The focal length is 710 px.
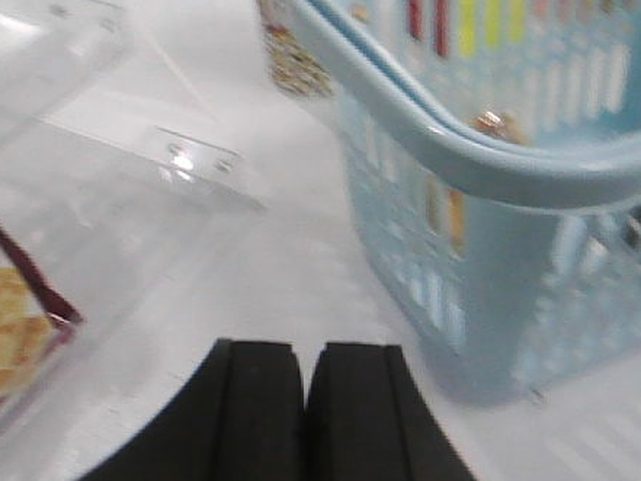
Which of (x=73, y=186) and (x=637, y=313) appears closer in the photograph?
(x=637, y=313)

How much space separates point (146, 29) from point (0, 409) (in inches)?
18.16

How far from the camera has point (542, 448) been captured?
380mm

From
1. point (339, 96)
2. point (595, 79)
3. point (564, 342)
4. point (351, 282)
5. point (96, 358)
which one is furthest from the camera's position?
point (595, 79)

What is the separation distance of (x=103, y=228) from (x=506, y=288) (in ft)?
1.007

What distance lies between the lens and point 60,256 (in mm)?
494

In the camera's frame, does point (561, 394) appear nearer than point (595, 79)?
Yes

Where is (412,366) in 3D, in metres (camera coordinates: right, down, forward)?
(0.054, 0.074, 0.421)

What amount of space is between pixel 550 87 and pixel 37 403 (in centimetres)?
39.6

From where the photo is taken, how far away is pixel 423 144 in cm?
27.5

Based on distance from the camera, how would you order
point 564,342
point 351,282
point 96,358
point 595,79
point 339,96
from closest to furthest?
point 564,342 < point 339,96 < point 96,358 < point 351,282 < point 595,79

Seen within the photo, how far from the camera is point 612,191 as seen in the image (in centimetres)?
25.3

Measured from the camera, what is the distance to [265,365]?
108 millimetres

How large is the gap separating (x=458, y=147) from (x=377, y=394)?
0.582ft

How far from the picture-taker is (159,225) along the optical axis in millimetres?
514

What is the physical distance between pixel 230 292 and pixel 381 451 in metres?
0.384

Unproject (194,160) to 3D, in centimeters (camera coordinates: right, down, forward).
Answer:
(-10.1, -6.4, 56.8)

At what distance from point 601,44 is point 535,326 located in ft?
0.850

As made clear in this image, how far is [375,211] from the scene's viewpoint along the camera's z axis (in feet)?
1.387

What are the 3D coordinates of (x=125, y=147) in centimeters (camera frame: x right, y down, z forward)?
(-16.1, -7.7, 58.6)

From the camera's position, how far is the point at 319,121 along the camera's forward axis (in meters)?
0.607

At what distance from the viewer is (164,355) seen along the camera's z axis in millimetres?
429
